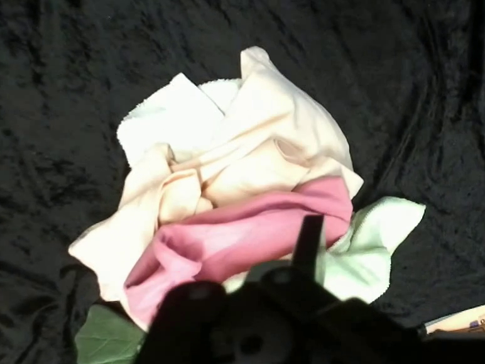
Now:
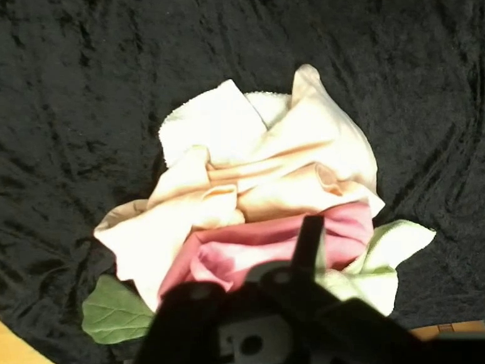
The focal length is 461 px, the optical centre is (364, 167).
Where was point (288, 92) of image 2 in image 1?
[239, 76]
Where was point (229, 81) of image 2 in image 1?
[180, 75]
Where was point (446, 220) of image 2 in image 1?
[433, 192]
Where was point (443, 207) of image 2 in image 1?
[427, 178]
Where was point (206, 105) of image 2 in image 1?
[160, 101]
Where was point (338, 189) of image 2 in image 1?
[306, 163]
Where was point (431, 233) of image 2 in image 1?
[421, 208]
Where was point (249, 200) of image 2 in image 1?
[216, 189]
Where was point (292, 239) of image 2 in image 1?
[260, 214]
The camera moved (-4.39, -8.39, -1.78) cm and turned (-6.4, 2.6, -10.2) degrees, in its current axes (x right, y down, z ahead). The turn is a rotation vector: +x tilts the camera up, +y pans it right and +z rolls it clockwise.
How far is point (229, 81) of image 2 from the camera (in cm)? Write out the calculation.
In image 1: (180, 75)
Lens distortion: small
Corrected for the turn = (180, 75) rotated by (6.4, -2.6, 10.2) degrees = (174, -17)
Shift in y = -17 - 81 = -98 px
Pixels from centre = -17 - 167 = -184 px
Depth = (focal length · move down - pixels from centre · move ahead) / shift = (461 · (-8.39) - (-184) · (-1.78)) / (-98) = (-3867.79 - 327.52) / (-98) = -4195.31 / (-98) = 42.8 cm
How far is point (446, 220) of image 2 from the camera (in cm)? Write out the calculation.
In image 1: (433, 192)
Lens distortion: small
Corrected for the turn = (433, 192) rotated by (6.4, -2.6, 10.2) degrees = (411, 151)
Shift in y = 151 - 220 = -69 px
Pixels from centre = 151 - 167 = -16 px
Depth = (focal length · move down - pixels from centre · move ahead) / shift = (461 · (-8.39) - (-16) · (-1.78)) / (-69) = (-3867.79 - 28.48) / (-69) = -3896.27 / (-69) = 56.5 cm
